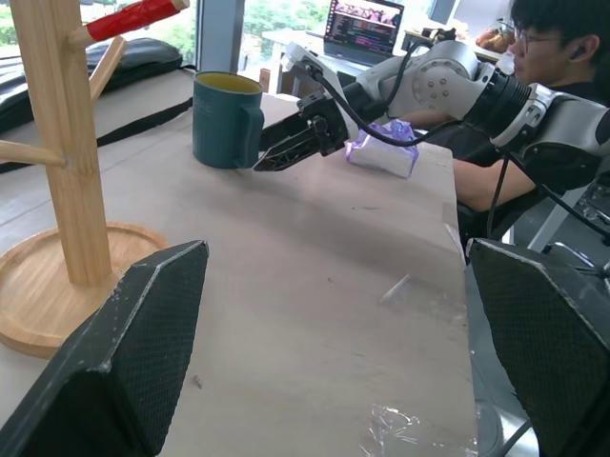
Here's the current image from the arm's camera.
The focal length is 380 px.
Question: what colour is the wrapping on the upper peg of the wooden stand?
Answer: Red

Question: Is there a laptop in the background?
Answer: Yes, there's an open laptop in the background.

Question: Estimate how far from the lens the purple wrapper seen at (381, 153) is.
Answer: 53.3 centimeters

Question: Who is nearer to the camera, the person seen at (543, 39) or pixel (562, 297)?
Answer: pixel (562, 297)

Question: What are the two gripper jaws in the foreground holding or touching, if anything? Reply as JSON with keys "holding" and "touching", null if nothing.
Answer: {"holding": null, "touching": null}

